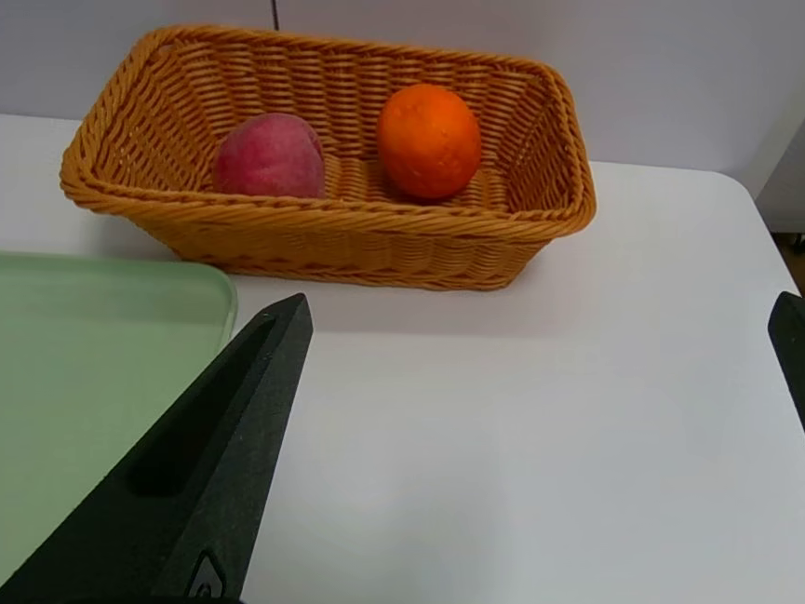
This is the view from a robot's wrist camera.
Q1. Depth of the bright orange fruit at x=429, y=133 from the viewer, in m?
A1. 0.395

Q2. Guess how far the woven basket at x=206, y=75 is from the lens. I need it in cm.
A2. 43.5

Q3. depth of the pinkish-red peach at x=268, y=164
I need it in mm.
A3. 354

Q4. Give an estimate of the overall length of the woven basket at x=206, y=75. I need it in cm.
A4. 29.3

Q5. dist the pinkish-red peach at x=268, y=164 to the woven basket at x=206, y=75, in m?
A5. 0.141

